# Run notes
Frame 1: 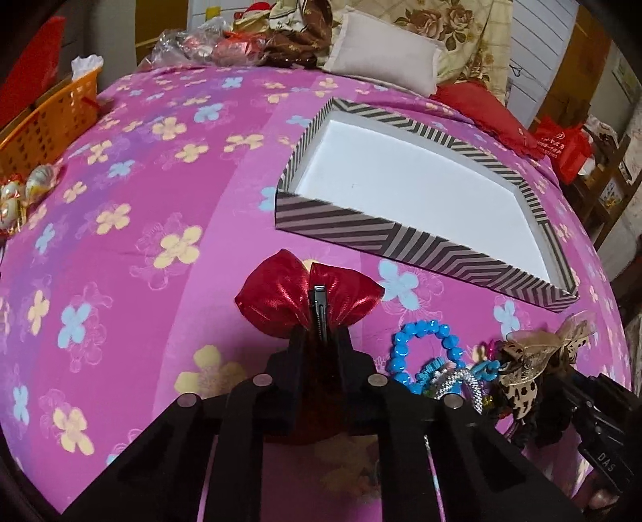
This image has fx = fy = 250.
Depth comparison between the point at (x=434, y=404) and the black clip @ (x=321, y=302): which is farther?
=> the black clip @ (x=321, y=302)
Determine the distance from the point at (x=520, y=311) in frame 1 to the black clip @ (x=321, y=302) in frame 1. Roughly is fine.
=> roughly 0.20 m
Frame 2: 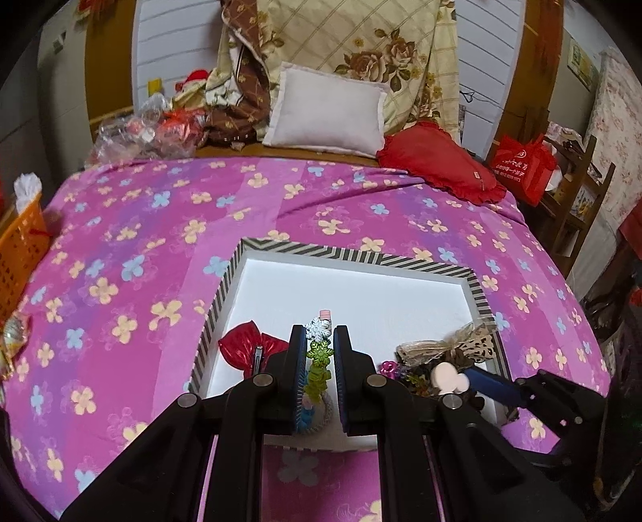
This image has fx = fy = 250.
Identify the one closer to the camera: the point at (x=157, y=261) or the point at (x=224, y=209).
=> the point at (x=157, y=261)
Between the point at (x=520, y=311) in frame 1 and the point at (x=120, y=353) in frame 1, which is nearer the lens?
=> the point at (x=120, y=353) in frame 1
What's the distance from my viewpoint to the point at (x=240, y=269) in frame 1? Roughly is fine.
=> roughly 0.15 m
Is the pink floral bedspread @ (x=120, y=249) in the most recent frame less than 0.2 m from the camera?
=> no
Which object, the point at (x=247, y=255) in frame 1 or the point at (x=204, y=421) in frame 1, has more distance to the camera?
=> the point at (x=247, y=255) in frame 1
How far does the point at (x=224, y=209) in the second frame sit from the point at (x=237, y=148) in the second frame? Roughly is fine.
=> roughly 0.42 m
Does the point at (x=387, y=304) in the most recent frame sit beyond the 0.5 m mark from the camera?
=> no
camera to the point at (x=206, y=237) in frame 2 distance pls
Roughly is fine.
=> roughly 0.32 m
